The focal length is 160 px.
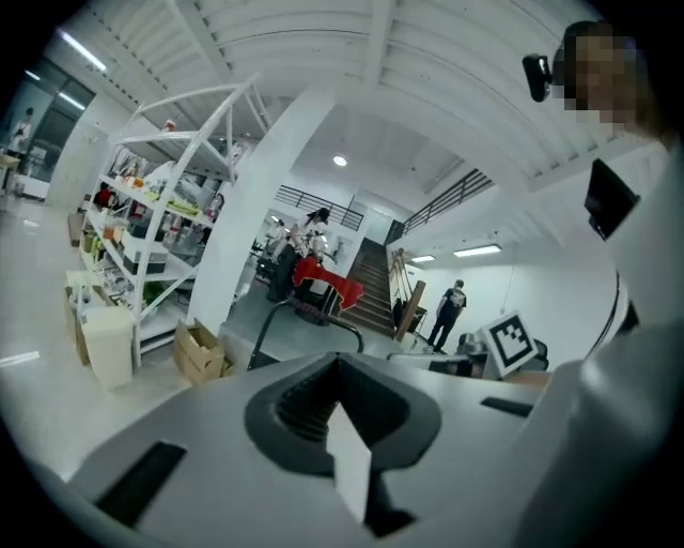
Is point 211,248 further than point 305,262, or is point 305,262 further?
point 305,262

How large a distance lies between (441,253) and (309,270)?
4202 mm

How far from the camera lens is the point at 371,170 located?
620.8 cm

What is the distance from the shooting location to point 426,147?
12.769 ft

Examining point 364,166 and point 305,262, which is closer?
point 305,262

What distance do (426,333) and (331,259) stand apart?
3.272 meters

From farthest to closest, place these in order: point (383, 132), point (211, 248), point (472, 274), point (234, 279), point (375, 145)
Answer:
point (375, 145) → point (383, 132) → point (472, 274) → point (234, 279) → point (211, 248)

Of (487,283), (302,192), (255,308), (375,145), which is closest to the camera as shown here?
(255,308)

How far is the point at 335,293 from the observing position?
2.536m

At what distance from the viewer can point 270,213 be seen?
23.632ft

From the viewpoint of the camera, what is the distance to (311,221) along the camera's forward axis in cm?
234.9

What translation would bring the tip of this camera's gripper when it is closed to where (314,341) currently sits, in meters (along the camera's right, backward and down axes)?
(-0.273, -1.589, 0.703)

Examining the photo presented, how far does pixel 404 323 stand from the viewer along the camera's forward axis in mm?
2967

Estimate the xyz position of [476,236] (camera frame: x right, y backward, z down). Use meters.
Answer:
(2.839, -2.702, -0.779)

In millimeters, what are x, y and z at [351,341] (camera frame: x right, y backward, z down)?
(168, -2082, 924)

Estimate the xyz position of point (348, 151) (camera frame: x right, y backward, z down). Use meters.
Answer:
(0.411, -5.549, -4.889)

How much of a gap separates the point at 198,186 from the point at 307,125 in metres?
1.008

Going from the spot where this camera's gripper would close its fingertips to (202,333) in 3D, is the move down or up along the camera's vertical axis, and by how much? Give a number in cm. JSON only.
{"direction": "down", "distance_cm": 36.5}

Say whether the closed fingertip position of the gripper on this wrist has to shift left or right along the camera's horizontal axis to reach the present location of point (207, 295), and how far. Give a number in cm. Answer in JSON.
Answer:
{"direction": "left", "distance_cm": 95.0}

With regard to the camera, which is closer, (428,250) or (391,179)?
(428,250)

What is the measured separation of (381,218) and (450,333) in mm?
6272

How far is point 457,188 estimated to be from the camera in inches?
111.34

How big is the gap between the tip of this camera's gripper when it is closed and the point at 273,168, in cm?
135.7

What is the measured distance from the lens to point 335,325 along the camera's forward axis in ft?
8.183

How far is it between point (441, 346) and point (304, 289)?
3330 mm

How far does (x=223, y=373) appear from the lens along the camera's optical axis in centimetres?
88.0

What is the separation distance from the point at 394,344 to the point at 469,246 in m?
2.826
